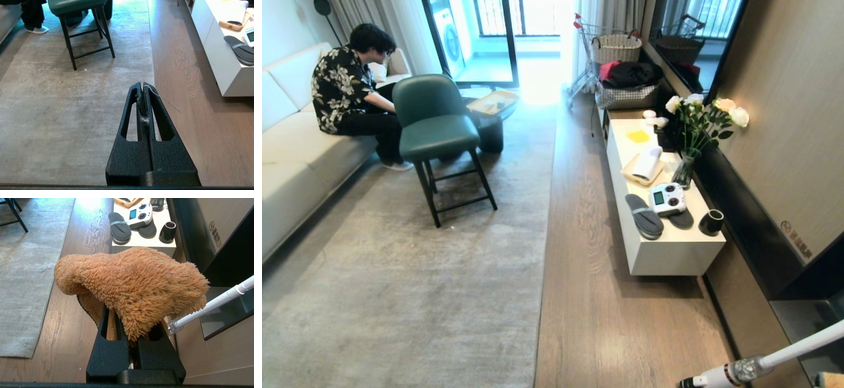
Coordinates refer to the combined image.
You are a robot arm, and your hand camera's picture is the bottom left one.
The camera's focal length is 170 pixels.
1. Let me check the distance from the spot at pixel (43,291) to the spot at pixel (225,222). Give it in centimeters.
122.3 cm
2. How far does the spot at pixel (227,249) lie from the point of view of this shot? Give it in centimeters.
74.4 cm
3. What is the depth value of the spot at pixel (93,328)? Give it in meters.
1.155 m
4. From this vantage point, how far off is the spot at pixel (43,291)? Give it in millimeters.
1262 mm
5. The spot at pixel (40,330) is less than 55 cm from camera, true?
No
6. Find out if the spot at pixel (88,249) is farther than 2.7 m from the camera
No
